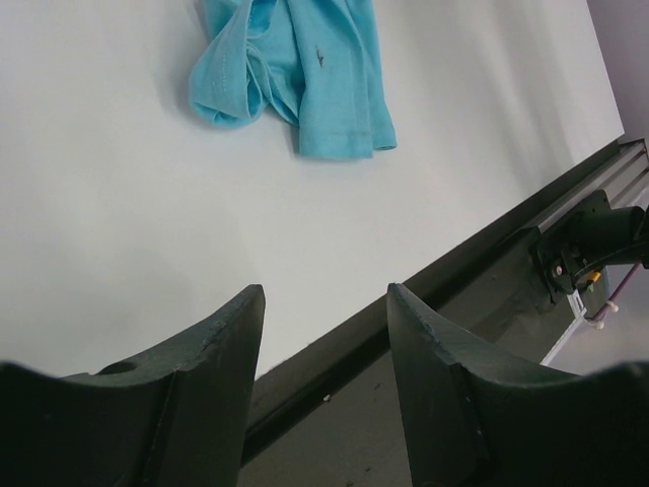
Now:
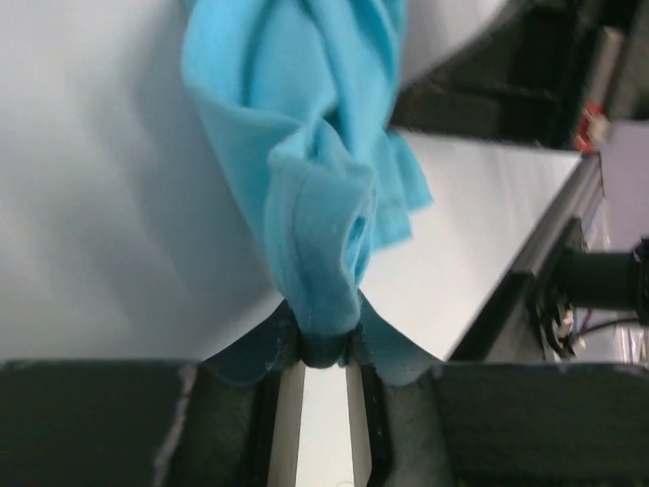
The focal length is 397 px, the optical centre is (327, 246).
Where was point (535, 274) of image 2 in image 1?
[542, 229]
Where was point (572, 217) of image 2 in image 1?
[595, 190]
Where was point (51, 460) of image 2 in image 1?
on the gripper
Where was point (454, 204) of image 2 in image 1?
[439, 154]
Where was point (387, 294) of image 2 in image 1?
[372, 201]
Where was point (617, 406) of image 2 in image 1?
on the gripper
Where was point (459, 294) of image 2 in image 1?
[445, 221]
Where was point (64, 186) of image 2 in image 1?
[178, 100]
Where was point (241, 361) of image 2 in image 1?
on the gripper
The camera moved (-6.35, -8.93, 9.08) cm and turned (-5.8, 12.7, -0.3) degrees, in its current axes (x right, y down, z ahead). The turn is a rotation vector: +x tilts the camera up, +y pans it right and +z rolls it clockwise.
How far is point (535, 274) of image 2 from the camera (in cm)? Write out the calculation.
Match in image 1: (542, 229)
Lens distortion: small
Corrected for the turn = (542, 229) rotated by (5.8, -12.7, 0.3) degrees = (440, 192)
Parallax in x = 440 − 535 = -95 px
Pixels from centre = 440 − 327 = 113 px
Depth = (focal length × move right − pixels from centre × move ahead) / parallax = (397 × (-6.35) − 113 × 9.08) / (-95) = (-2520.95 − 1026.04) / (-95) = -3546.99 / (-95) = 37.3 cm
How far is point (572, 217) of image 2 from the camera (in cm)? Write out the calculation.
Match in image 1: (595, 190)
Lens distortion: small
Corrected for the turn = (595, 190) rotated by (5.8, -12.7, 0.3) degrees = (486, 158)
Parallax in x = 486 − 572 = -86 px
Pixels from centre = 486 − 327 = 159 px
Depth = (focal length × move right − pixels from centre × move ahead) / parallax = (397 × (-6.35) − 159 × 9.08) / (-86) = (-2520.95 − 1443.72) / (-86) = -3964.67 / (-86) = 46.1 cm
